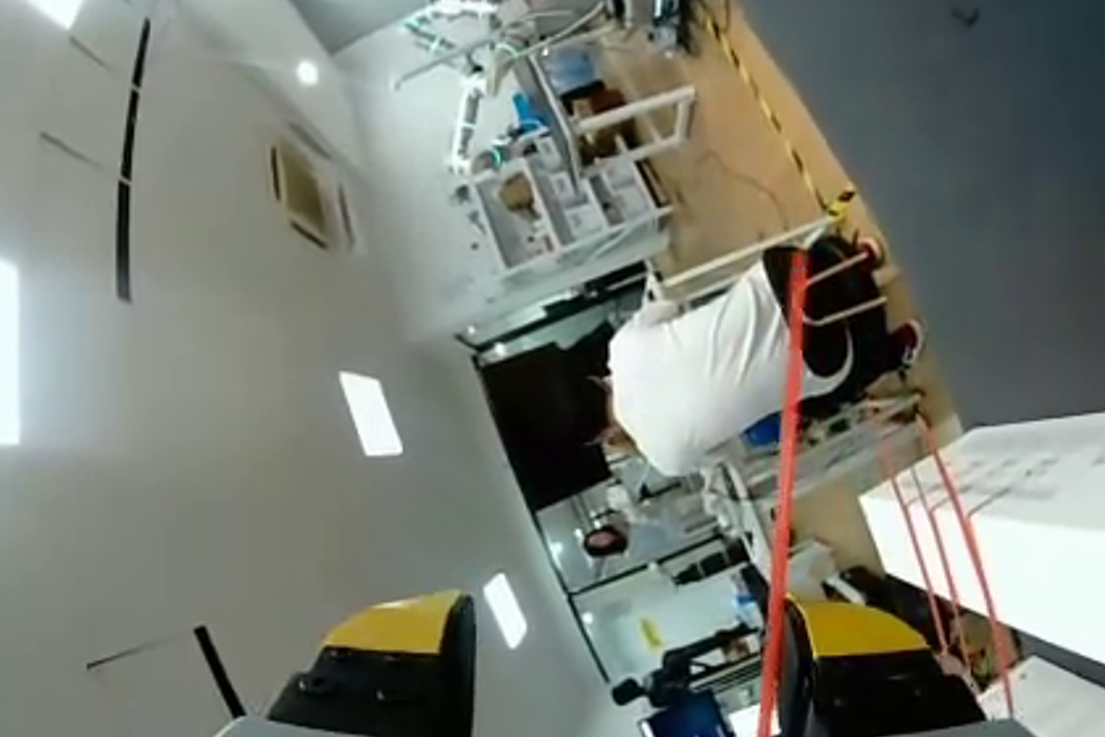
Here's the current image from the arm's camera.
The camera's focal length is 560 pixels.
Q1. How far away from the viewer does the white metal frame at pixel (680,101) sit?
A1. 278.3 cm

